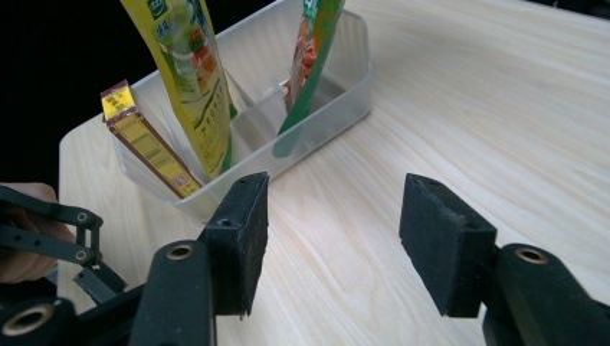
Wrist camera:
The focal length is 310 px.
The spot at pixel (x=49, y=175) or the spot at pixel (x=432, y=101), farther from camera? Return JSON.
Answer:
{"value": "spot at pixel (x=49, y=175)"}
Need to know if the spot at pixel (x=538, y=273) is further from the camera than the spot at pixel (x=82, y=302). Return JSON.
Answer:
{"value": false}
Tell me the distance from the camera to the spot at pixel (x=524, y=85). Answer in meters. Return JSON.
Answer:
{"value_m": 0.293}
